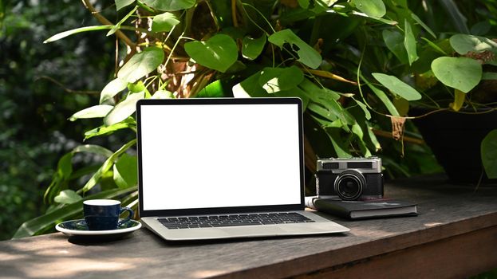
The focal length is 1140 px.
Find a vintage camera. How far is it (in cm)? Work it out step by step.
Position in the image: (349, 178)
Opposite edges: (316, 177), (382, 179)
Size in pixels = √((382 − 316)² + (179 − 177)²) = 66 px
Actual size ≈ 12.8 cm
Depth = focal length × actual size ÷ size in pixels = 1140 × 12.8 ÷ 66 = 221.1 cm
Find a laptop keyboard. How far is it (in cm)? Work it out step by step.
Position in the image: (232, 220)
Opposite edges: (157, 220), (312, 220)
Size in pixels = 312 − 157 = 155 px
Actual size ≈ 27.3 cm
Depth = focal length × actual size ÷ size in pixels = 1140 × 27.3 ÷ 155 = 200.8 cm
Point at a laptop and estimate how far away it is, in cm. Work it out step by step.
Position in the image: (224, 169)
Opposite edges: (138, 150), (349, 229)
Size in pixels = √((349 − 138)² + (229 − 150)²) = 225 px
Actual size ≈ 40.9 cm
Depth = focal length × actual size ÷ size in pixels = 1140 × 40.9 ÷ 225 = 207.2 cm
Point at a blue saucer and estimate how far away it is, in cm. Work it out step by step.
Position in the image: (85, 231)
Opposite edges: (55, 228), (139, 228)
Size in pixels = 139 − 55 = 84 px
Actual size ≈ 14.1 cm
Depth = focal length × actual size ÷ size in pixels = 1140 × 14.1 ÷ 84 = 191.4 cm
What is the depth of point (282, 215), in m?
2.068
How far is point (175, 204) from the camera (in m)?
2.052
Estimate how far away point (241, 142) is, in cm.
210.9
